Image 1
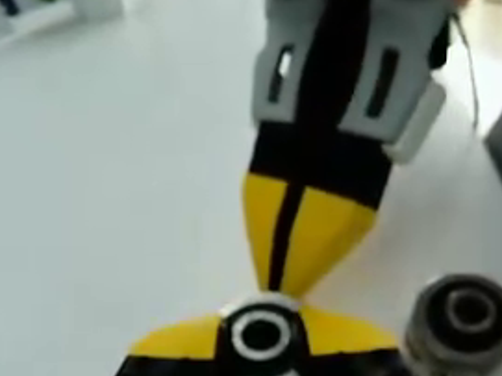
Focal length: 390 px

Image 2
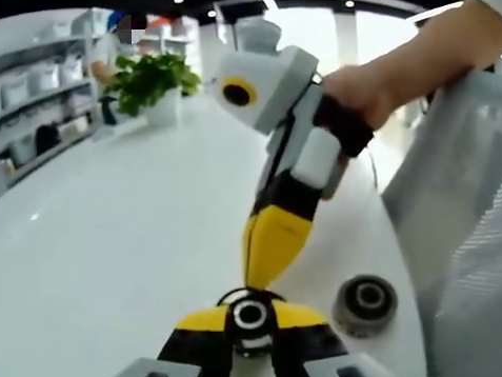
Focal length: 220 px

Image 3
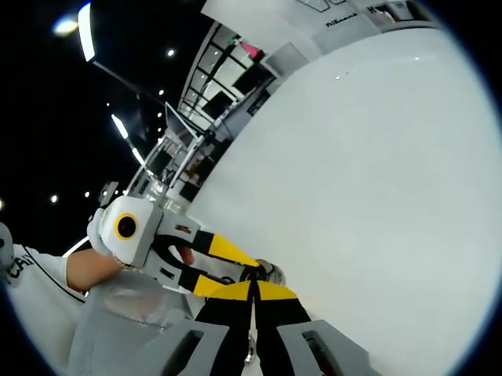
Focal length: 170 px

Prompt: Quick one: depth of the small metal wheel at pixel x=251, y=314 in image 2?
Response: about 11.5 cm

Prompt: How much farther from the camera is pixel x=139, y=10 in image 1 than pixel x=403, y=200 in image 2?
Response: 53.2 cm

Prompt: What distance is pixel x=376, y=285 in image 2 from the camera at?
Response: about 11.9 cm

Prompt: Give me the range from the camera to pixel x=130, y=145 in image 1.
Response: about 27.5 cm

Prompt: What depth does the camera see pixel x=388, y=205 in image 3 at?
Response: about 9.6 cm

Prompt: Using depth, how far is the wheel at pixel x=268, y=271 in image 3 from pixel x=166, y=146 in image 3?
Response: about 570.4 cm

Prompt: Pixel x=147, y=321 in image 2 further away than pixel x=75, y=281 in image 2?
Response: no

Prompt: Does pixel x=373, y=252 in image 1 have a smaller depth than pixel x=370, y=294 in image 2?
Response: no

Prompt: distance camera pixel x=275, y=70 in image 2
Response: about 13.9 cm

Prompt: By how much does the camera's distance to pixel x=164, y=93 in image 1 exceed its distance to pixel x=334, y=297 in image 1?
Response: about 19.3 cm

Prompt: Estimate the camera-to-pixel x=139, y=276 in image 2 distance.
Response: about 16.7 cm

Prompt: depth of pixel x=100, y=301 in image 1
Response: about 16.4 cm

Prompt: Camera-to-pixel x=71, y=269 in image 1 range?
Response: about 18.0 cm

